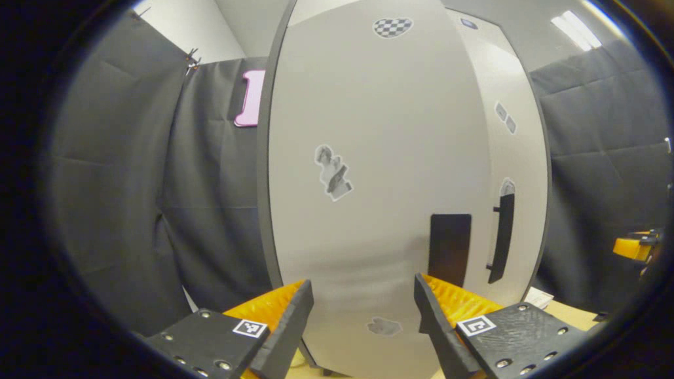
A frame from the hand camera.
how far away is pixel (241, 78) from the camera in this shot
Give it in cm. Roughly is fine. 78
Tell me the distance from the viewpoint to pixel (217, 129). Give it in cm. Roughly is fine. 76
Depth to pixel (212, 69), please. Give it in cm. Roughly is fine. 76
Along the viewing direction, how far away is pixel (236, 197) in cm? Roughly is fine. 77
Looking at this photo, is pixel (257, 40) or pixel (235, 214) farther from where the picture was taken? pixel (257, 40)
